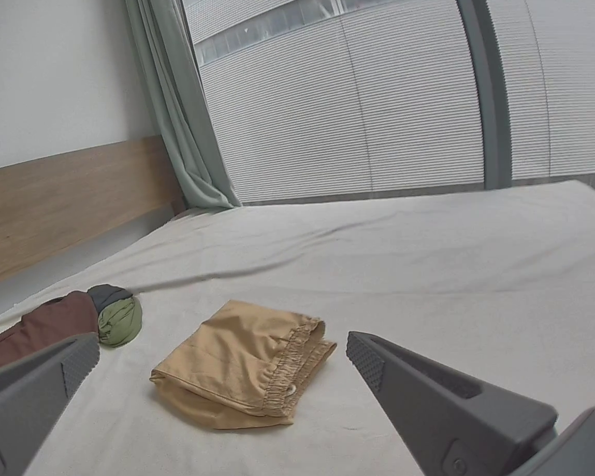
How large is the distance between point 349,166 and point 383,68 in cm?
45.8

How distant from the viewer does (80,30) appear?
77.2 cm

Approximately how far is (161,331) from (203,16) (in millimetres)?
1525

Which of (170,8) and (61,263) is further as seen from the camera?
(170,8)

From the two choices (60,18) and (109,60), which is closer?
(60,18)

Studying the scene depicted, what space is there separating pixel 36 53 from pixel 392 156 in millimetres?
1651

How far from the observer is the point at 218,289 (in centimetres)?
66.4

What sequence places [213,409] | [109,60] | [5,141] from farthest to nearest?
[109,60] > [5,141] > [213,409]

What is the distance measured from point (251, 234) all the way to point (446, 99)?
0.995 metres

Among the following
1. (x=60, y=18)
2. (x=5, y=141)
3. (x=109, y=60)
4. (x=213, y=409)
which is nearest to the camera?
(x=213, y=409)

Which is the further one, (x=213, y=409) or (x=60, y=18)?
(x=60, y=18)

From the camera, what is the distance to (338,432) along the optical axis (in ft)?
1.036

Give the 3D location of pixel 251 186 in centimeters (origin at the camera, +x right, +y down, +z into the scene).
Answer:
(-23.9, -27.4, 139.8)

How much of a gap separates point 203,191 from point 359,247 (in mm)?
900

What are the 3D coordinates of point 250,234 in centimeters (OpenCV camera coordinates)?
(-17.2, -1.0, 99.8)

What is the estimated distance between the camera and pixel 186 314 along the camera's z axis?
579 millimetres

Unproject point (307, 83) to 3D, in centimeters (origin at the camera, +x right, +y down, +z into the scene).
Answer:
(7.5, -70.2, 114.0)

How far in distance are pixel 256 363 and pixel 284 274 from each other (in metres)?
0.333

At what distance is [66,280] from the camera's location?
2.406 ft

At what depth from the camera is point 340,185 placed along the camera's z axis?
4.217 ft

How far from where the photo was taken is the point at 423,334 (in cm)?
45.2

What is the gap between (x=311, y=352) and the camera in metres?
0.403

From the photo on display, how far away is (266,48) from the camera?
1.110 meters
